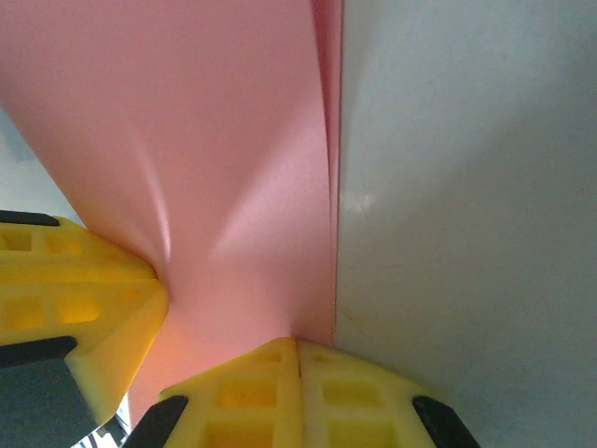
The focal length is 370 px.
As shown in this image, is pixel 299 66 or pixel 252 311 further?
pixel 252 311

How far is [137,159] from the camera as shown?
9.6cm

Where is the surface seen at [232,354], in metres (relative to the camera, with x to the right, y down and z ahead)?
(-0.020, 0.040, 0.113)

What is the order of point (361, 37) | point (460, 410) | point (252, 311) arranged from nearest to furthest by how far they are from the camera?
point (361, 37) < point (460, 410) < point (252, 311)

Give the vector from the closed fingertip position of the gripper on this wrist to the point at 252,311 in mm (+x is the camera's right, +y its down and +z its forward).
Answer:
(-13, -11, 3)

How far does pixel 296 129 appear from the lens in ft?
0.208

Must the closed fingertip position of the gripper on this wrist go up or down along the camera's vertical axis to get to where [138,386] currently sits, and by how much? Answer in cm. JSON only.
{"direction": "down", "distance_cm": 5.6}

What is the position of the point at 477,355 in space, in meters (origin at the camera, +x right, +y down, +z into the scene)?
(0.032, 0.023, 0.065)

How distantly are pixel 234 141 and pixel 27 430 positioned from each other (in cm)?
8.8

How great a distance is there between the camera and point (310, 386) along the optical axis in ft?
0.221

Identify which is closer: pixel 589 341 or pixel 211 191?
pixel 589 341

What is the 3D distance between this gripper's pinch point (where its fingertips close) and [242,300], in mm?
21

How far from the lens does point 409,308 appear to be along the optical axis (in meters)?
0.066

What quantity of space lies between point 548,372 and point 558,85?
4.4 centimetres

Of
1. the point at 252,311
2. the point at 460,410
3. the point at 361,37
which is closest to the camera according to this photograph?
the point at 361,37

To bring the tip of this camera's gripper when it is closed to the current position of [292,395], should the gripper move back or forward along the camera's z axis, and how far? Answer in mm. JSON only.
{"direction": "back", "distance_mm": 30}

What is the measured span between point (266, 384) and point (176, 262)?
0.176ft

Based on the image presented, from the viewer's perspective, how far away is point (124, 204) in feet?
0.363

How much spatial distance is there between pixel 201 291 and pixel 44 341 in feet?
0.131

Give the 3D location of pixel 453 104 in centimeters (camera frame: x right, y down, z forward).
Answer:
(2.1, -1.6, 5.0)

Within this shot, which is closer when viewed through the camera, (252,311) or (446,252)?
(446,252)

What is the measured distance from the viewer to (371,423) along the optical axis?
59mm

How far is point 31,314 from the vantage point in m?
0.094

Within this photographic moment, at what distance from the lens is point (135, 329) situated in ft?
0.361

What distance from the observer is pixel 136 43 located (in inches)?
3.04

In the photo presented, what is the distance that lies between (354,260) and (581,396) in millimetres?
41
